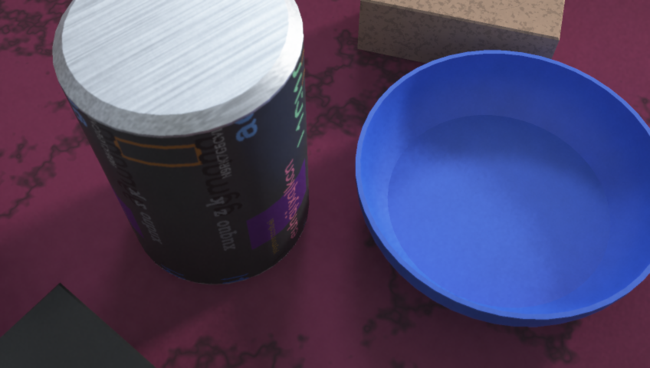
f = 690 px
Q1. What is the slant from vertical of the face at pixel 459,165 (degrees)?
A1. 90

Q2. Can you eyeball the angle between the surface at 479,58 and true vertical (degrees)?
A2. 3

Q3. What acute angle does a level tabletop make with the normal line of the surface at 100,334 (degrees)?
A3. 90

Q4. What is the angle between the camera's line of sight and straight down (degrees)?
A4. 31

